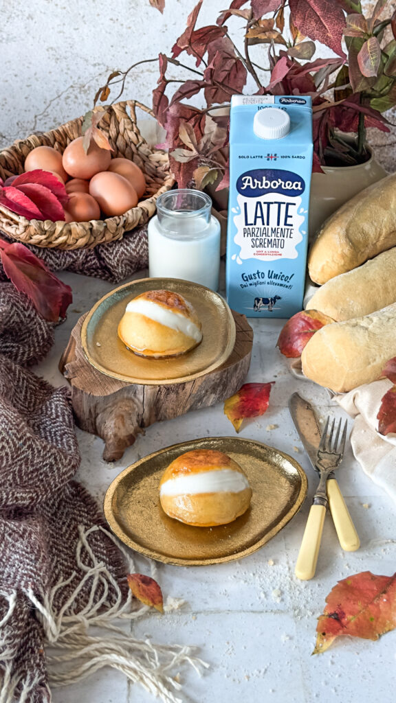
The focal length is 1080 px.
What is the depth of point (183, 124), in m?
0.98
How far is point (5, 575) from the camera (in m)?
0.76
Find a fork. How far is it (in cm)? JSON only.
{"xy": [320, 498], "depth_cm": 80.8}
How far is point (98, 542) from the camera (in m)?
0.80
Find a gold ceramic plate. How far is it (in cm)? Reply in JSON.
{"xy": [205, 541], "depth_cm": 78.8}
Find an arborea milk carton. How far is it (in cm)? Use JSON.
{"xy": [269, 203], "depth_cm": 95.2}
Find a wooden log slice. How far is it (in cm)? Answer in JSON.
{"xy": [145, 401], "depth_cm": 87.2}
